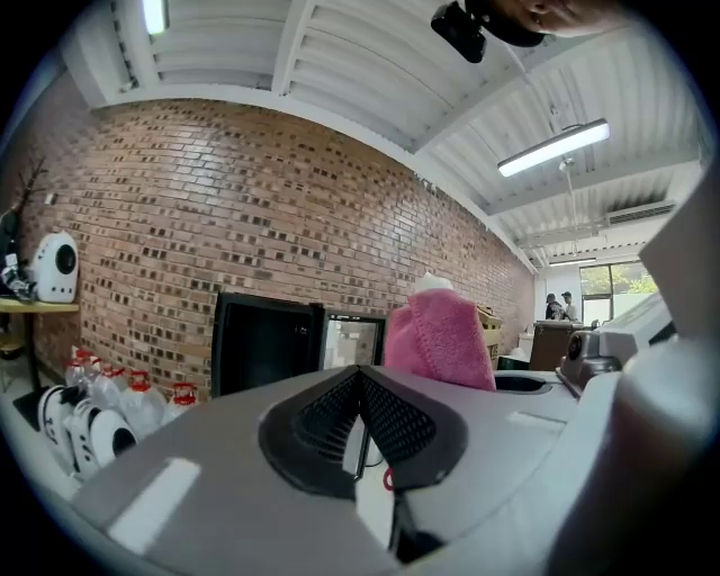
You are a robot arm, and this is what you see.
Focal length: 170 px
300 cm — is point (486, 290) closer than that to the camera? Yes
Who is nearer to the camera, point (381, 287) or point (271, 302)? point (271, 302)
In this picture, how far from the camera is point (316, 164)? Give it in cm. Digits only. 103.1
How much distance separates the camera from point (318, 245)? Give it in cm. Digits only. 101.5
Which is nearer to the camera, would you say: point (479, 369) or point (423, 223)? point (479, 369)
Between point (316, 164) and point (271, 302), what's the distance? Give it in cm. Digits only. 101.7
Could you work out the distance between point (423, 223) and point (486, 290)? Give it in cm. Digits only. 141.7
